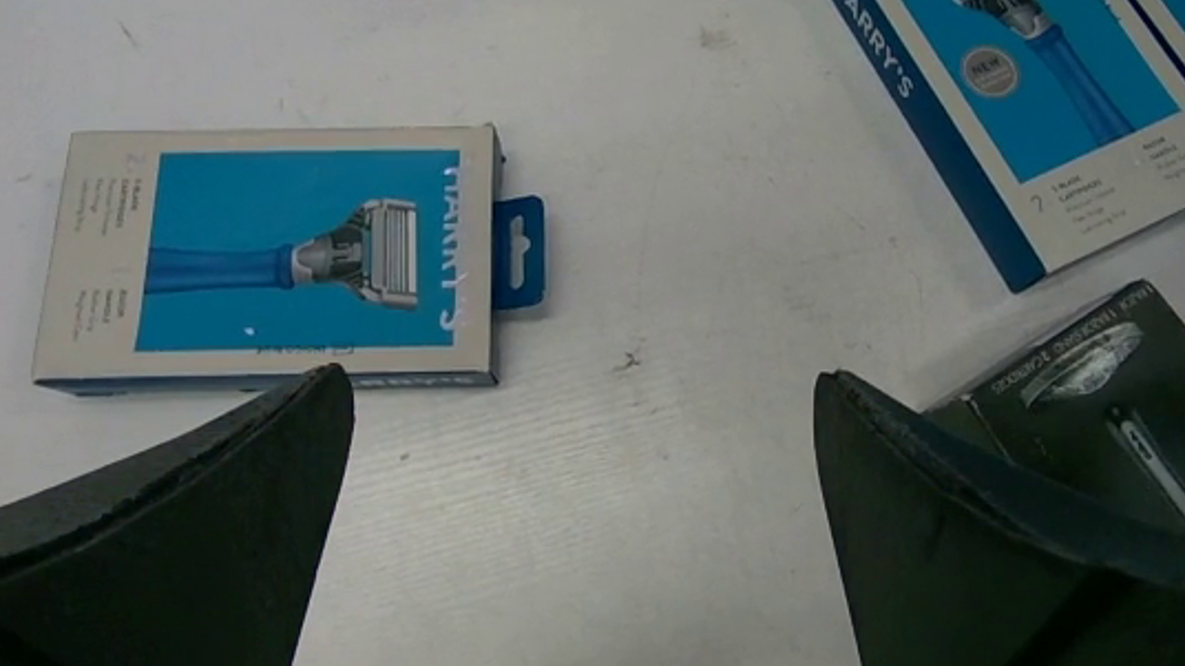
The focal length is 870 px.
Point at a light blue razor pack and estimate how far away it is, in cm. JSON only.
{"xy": [1064, 129], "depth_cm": 39.3}
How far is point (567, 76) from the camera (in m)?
0.434
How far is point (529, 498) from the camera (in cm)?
37.5
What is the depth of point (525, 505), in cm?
37.4
